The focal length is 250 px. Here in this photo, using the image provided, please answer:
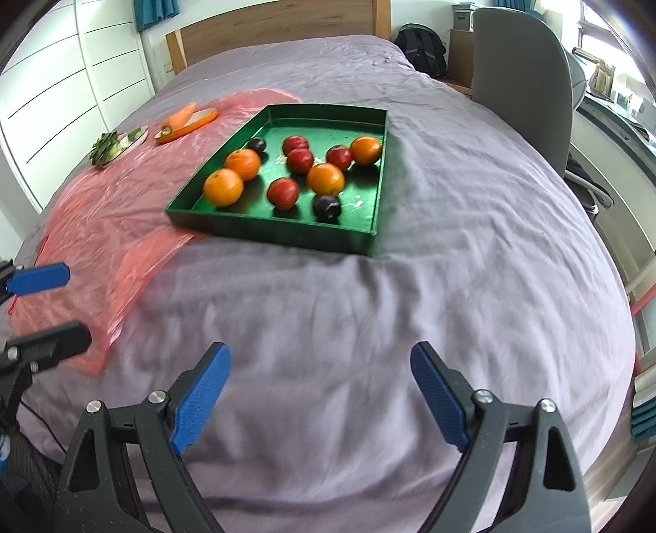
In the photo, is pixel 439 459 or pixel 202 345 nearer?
pixel 439 459

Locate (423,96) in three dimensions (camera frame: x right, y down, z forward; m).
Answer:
(0.264, -0.453, 0.483)

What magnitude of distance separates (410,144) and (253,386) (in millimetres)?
348

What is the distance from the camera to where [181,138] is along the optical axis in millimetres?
420

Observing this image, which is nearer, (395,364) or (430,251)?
(395,364)

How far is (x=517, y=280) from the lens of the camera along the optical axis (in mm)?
166

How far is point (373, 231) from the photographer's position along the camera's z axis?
7.63 inches

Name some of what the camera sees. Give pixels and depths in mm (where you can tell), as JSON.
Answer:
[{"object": "green tray", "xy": [267, 230], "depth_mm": 220}, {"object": "grey chair", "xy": [521, 70]}, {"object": "carrot", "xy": [181, 117], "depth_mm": 462}, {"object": "pink plastic sheet", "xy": [103, 230]}]

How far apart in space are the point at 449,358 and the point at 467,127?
439 mm

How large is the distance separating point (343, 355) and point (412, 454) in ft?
0.251

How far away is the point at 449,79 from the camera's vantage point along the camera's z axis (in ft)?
3.772

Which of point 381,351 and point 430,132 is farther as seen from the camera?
point 430,132

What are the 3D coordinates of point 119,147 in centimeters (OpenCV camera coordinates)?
(-58.1, -37.2, 49.1)

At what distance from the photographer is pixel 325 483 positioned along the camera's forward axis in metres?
0.103

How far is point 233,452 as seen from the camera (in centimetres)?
11.7

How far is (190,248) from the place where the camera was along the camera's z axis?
0.226 m

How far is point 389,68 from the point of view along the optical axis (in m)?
0.780
